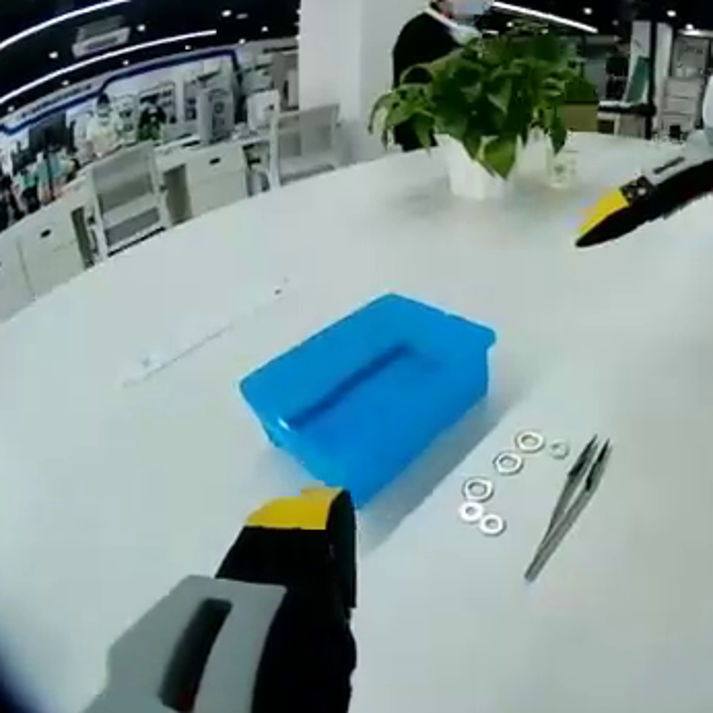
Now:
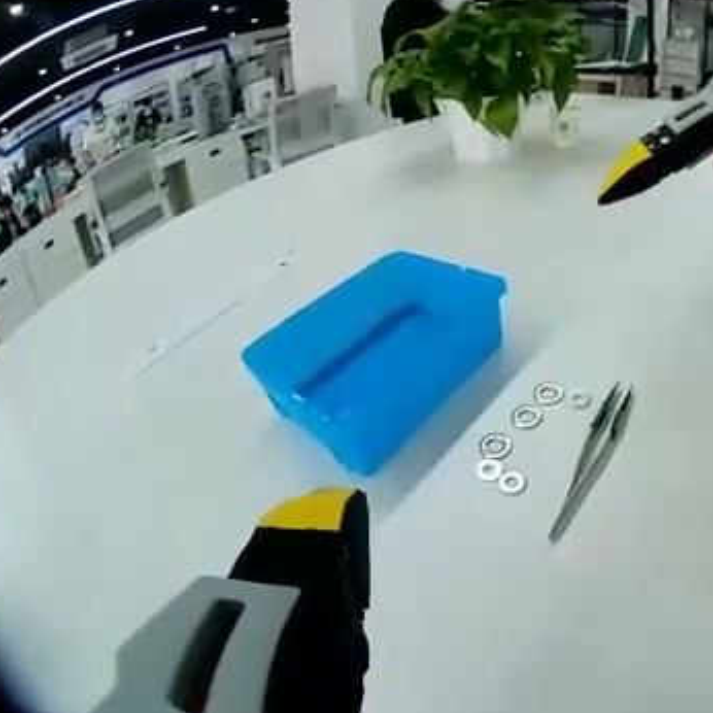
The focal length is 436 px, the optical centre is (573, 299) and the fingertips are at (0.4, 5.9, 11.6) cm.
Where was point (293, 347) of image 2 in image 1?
[287, 381]
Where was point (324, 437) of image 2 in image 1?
[314, 469]
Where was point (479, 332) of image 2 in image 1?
[466, 380]
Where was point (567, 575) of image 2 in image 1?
[543, 616]
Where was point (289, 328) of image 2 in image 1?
[284, 363]
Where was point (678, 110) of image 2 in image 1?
[659, 162]
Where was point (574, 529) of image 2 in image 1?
[549, 570]
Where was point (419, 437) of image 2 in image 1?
[405, 477]
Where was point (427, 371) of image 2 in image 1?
[415, 416]
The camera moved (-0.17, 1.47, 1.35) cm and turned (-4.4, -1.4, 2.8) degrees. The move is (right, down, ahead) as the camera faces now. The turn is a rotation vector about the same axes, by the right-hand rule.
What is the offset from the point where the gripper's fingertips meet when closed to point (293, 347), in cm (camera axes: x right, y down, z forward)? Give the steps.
Match in image 1: (287, 381)
Lens distortion: too large to triangulate
Estimated depth ≈ 26.7 cm
Right of the camera ≈ -20.2 cm
Down from the camera ≈ 3.4 cm
Offset = (right, down, depth) - fingertips = (-20.2, 3.4, 26.7) - (0.4, 5.9, 11.6) = (-20.6, -2.5, 15.1) cm
If I closed now, would that point be between the fingertips? no
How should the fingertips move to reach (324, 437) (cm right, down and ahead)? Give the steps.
Match in image 1: (314, 469)
Lens distortion: too large to triangulate
Estimated depth ≈ 20.1 cm
Right of the camera ≈ -13.6 cm
Down from the camera ≈ 7.5 cm
Offset = (right, down, depth) - fingertips = (-13.6, 7.5, 20.1) - (0.4, 5.9, 11.6) = (-14.0, 1.6, 8.5) cm
If I closed now, would that point be between the fingertips? no
